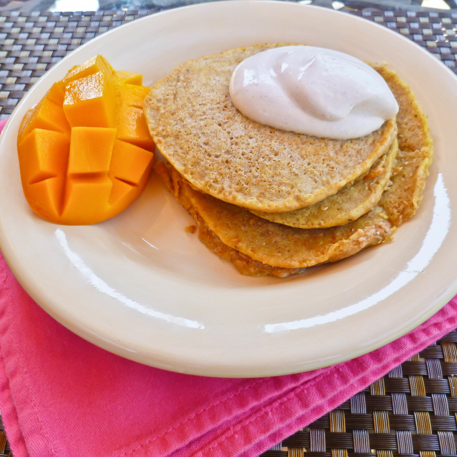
From the mango cube near (43, 155) to point (376, 166) it is 15.1 centimetres.
From the whipped cream dollop near (312, 92) to the golden brown pancake near (313, 243) it is 6.9 centimetres.
From the pancake stack near (282, 174) to the mango flesh near (85, 146) it is 8.9 centimetres.
